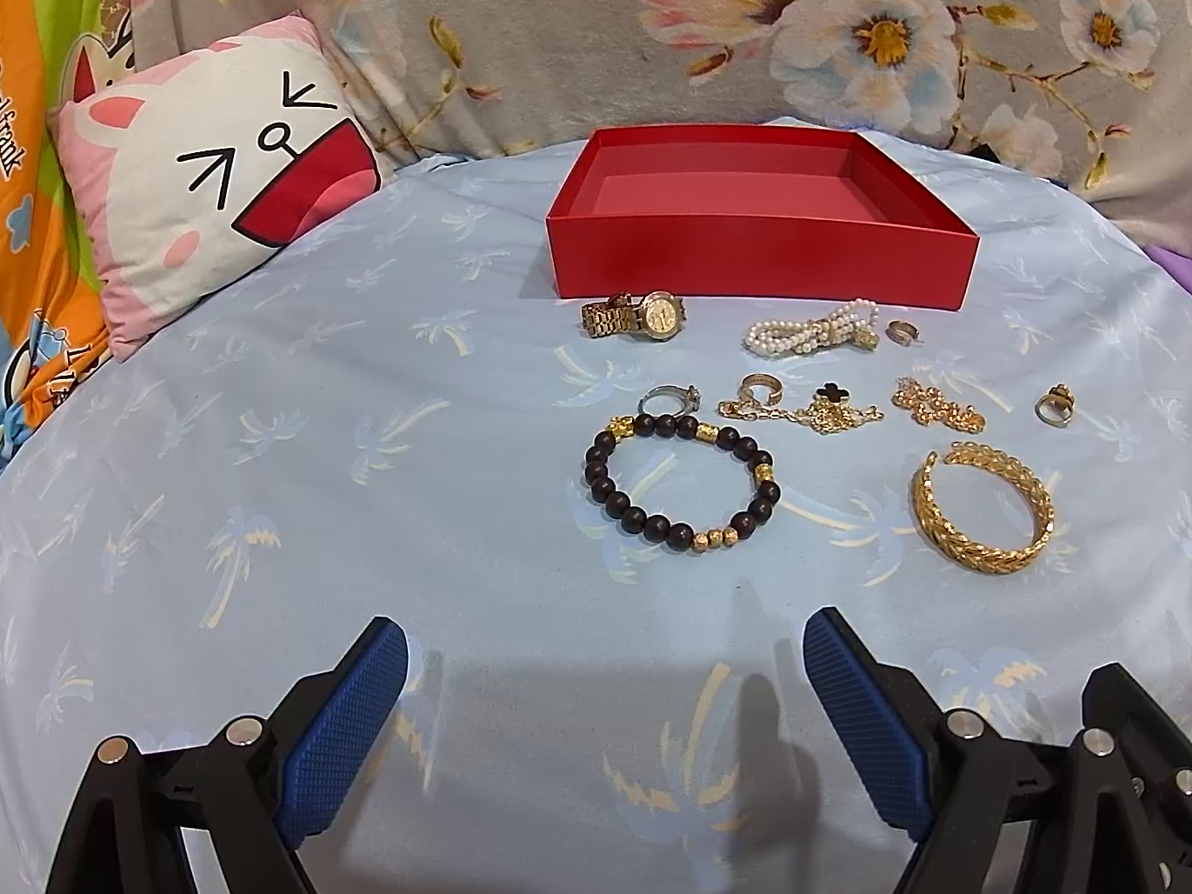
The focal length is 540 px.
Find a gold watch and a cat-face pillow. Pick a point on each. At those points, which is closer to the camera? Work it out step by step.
Gold watch: pixel (655, 315), depth: about 24.1 cm
Cat-face pillow: pixel (197, 165), depth: about 33.7 cm
Depths: 24.1 < 33.7
Closer to the camera: gold watch
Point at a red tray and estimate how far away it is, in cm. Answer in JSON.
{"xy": [655, 216], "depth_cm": 24.4}
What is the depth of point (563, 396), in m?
0.221
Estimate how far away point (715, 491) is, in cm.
17.7
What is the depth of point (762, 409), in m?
0.204
